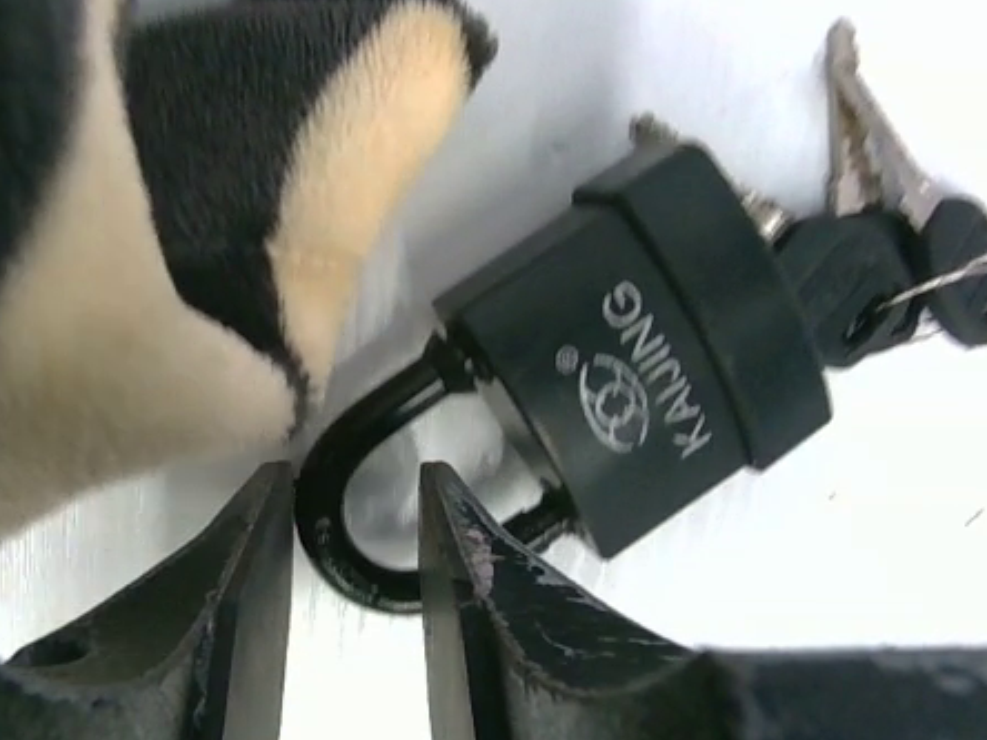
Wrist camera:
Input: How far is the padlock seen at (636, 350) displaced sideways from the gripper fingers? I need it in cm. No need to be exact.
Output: Right: 4 cm
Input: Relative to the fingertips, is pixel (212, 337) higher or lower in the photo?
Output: Higher
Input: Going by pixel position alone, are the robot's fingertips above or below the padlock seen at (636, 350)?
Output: Below
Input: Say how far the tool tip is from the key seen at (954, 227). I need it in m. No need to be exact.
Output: 0.13 m
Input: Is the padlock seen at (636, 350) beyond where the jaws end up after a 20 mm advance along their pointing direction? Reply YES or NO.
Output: NO
